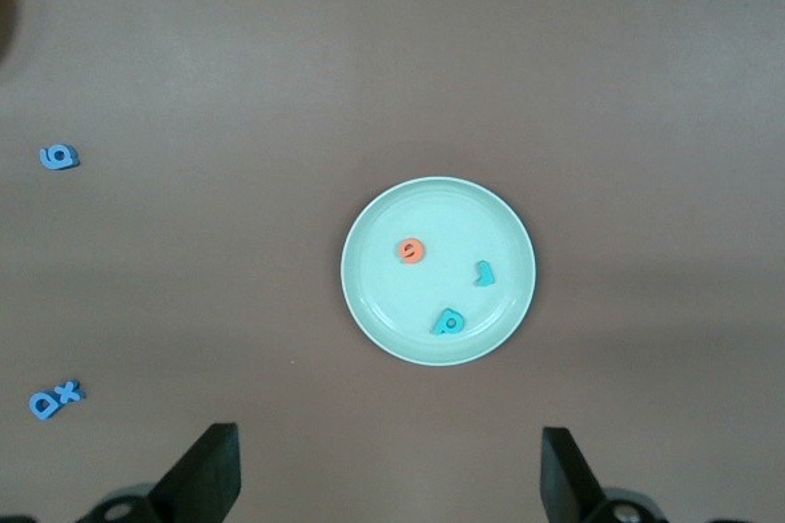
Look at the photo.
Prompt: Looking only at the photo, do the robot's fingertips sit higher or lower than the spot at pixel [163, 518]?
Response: Higher

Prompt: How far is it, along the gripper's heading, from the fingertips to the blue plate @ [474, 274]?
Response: Approximately 38.1 cm

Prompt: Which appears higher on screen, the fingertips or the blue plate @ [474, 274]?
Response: The blue plate @ [474, 274]

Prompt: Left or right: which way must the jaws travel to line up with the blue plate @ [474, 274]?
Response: Right

